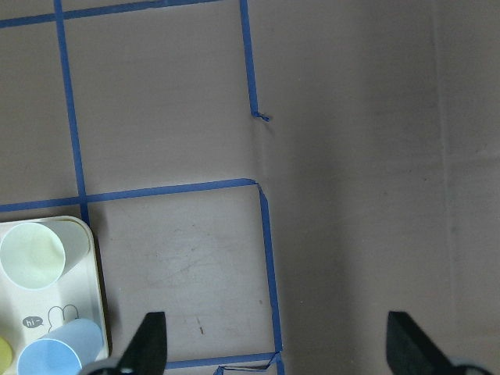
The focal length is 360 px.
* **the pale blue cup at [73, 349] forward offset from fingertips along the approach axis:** 23.7 cm
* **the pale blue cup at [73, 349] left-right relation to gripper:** left
